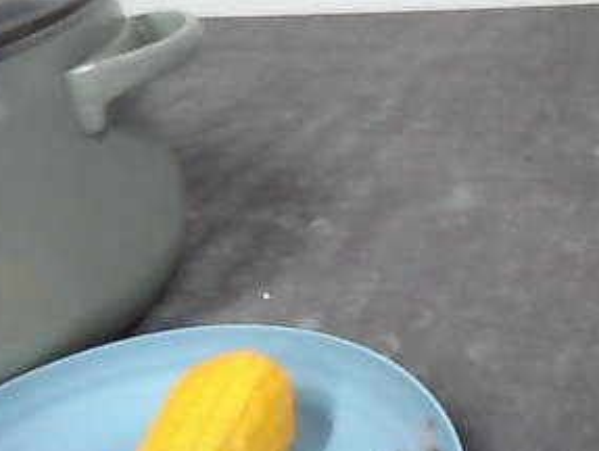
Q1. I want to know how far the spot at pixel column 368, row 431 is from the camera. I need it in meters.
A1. about 0.327 m

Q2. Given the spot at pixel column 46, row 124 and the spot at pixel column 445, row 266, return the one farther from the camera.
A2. the spot at pixel column 445, row 266

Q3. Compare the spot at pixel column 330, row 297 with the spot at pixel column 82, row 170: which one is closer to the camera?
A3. the spot at pixel column 82, row 170

